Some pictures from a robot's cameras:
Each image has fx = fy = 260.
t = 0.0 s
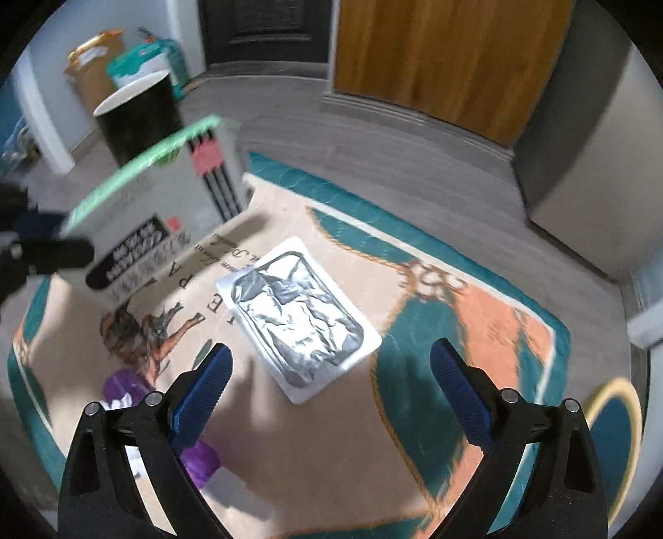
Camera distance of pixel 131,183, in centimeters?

Somewhere near 8.8 centimetres.

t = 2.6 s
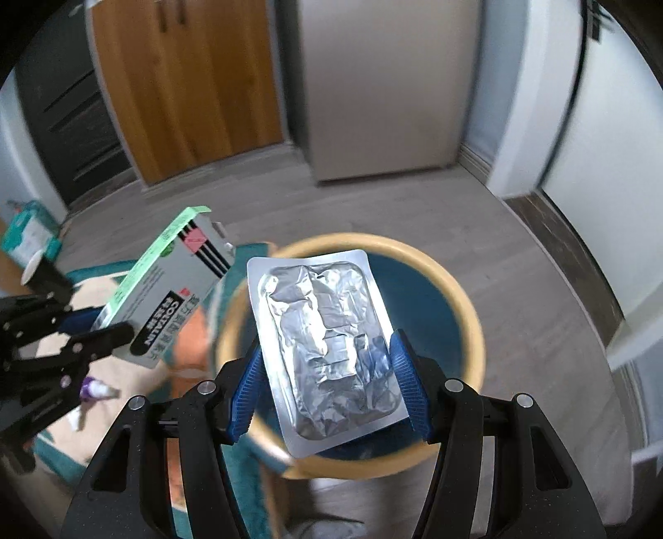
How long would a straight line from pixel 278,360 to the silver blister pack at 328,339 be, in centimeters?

That's roughly 2.5 centimetres.

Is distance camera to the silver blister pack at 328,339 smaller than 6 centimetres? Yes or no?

no

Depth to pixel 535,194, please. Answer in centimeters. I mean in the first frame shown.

It's about 50.5 centimetres away.

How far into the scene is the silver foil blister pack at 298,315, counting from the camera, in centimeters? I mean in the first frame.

It's about 16.5 centimetres away.

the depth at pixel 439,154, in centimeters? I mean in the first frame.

65.2 centimetres.

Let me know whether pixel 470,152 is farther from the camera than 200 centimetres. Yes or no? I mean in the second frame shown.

no

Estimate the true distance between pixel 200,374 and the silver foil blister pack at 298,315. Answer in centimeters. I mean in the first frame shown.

About 8.9 centimetres.

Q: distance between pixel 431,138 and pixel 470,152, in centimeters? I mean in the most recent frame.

That's roughly 23.0 centimetres.

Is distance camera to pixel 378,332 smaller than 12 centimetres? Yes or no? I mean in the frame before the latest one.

no

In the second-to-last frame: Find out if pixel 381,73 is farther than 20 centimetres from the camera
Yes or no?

yes

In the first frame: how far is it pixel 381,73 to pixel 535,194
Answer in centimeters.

I'd say 54.8 centimetres.

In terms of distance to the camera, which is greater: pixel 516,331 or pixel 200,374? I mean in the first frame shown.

Pixel 516,331, I'd say.

